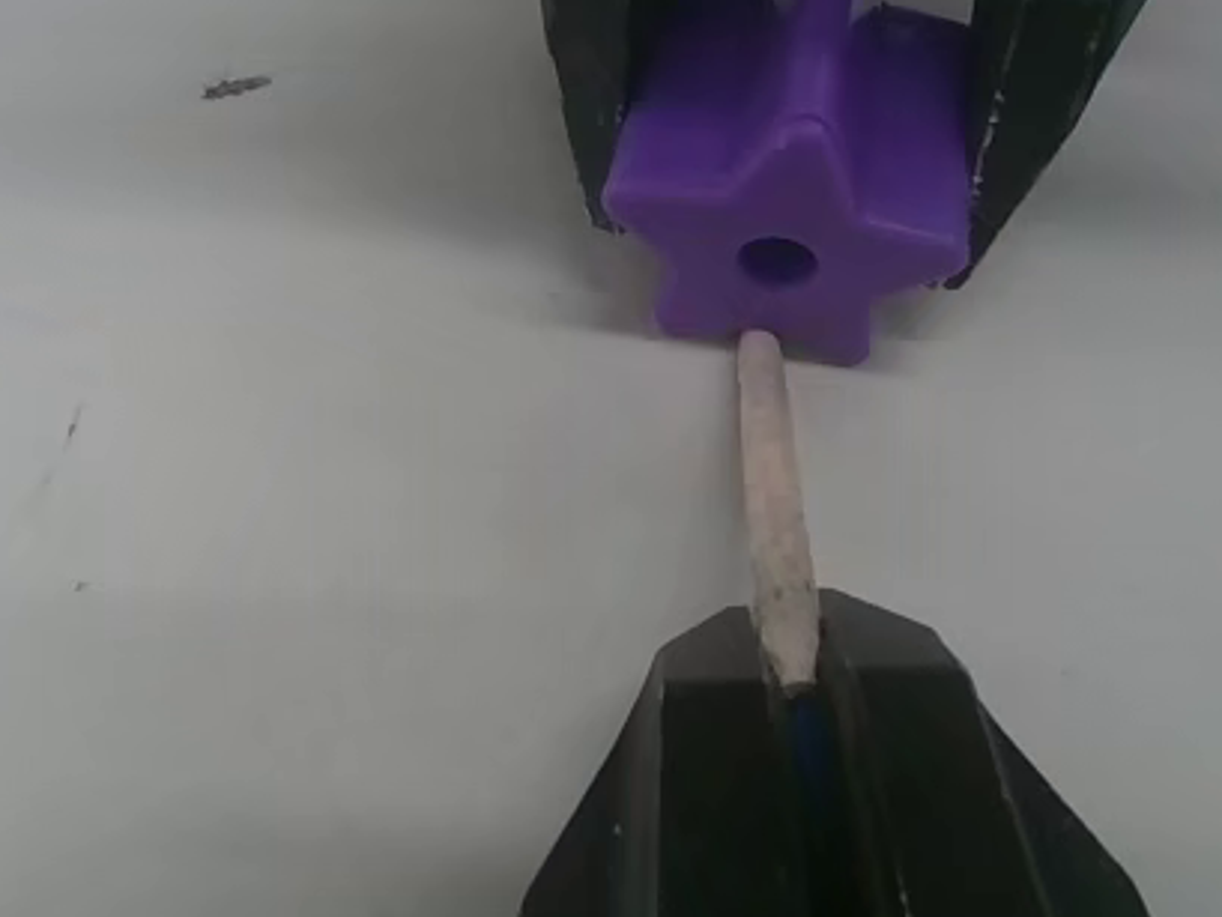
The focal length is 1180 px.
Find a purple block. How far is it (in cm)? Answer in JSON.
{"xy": [793, 165], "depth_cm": 9.8}
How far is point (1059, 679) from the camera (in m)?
0.107
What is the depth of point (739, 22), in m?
0.113
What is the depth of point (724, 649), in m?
0.082
